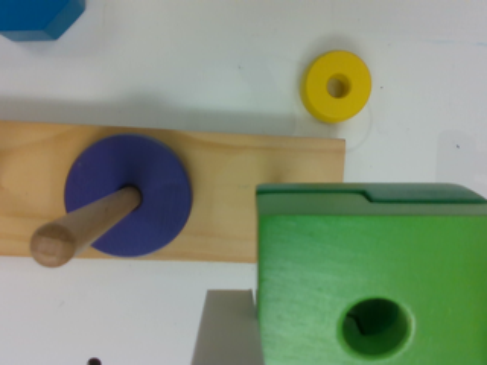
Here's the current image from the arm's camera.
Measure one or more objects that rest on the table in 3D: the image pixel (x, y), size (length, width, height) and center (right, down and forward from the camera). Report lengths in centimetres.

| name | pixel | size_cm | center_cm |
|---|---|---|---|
| yellow ring | [337, 85] | [4.6, 4.3, 1.8] | [6.1, -6.3, 31.5] |

